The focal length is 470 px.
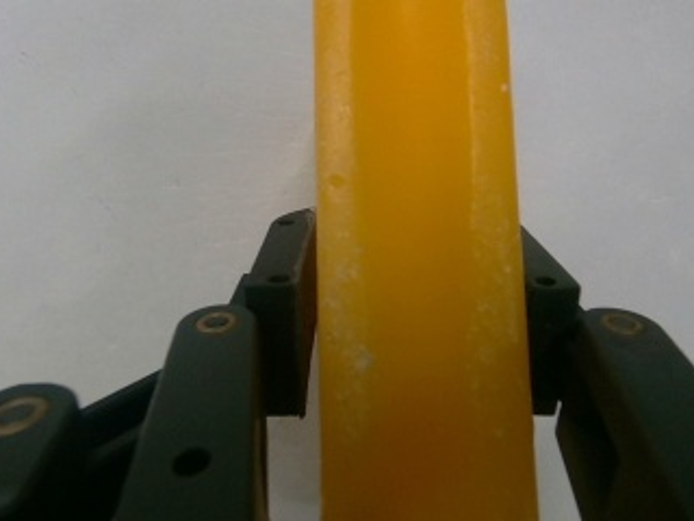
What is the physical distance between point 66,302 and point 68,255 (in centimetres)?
1.3

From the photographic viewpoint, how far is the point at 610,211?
0.451 feet

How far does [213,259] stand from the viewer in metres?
0.130

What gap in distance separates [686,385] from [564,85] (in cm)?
11.0

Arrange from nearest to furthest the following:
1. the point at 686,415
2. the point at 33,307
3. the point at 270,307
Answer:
the point at 686,415 → the point at 270,307 → the point at 33,307

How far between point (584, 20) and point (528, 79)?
0.028m

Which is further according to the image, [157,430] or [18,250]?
[18,250]

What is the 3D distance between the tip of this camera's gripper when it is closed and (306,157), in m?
0.042

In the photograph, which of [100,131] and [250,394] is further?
[100,131]

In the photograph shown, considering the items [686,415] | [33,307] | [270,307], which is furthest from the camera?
[33,307]

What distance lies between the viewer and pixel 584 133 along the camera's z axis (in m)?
0.140

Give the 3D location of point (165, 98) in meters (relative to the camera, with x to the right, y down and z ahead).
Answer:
(-0.051, -0.046, 0.135)

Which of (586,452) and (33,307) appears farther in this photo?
(33,307)

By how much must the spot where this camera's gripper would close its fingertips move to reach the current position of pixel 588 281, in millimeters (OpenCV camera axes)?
(62, 11, 27)

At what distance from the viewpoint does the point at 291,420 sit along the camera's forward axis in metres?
0.126

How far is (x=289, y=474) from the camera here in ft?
0.406

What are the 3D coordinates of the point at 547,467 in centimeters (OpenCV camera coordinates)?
(5.5, 5.7, 12.7)

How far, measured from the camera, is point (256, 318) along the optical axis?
79 millimetres

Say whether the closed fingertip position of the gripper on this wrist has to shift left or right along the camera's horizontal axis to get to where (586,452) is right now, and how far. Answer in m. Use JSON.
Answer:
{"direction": "right", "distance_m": 0.028}

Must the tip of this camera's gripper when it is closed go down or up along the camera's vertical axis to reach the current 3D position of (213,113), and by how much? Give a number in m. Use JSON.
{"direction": "up", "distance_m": 0.037}

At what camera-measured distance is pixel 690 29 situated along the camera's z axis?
0.478ft

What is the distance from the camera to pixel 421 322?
0.057 meters

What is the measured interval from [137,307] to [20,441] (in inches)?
2.99

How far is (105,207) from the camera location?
13.0 cm

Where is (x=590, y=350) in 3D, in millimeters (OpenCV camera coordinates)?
(36, 13, 69)

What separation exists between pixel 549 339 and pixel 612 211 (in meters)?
0.079

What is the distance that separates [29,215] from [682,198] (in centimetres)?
18.8
